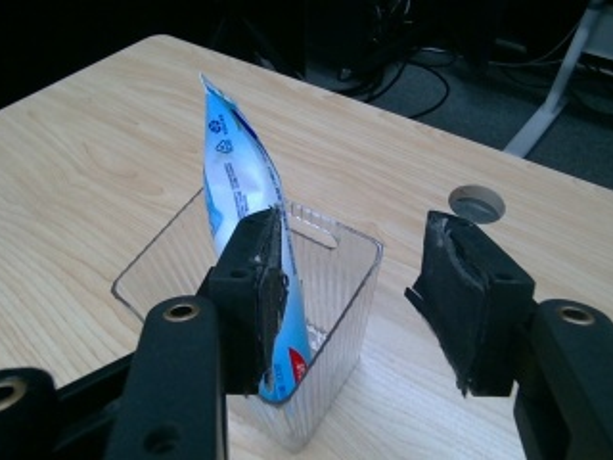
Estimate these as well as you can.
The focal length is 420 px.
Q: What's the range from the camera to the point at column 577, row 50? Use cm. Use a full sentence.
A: The point at column 577, row 50 lies at roughly 130.7 centimetres from the camera.
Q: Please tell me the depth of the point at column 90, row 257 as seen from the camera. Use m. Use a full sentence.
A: The point at column 90, row 257 appears at a camera distance of 0.361 metres.
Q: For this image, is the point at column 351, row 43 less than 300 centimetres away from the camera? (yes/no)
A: yes
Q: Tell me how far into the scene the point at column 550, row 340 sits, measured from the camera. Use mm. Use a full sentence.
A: The point at column 550, row 340 is at a depth of 63 millimetres.
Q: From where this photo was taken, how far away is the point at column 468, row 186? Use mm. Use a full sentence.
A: Seen from the camera, the point at column 468, row 186 lies at a depth of 389 millimetres.
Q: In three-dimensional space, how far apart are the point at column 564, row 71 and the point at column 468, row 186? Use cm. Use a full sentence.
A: The point at column 564, row 71 and the point at column 468, row 186 sit about 130.8 centimetres from each other.
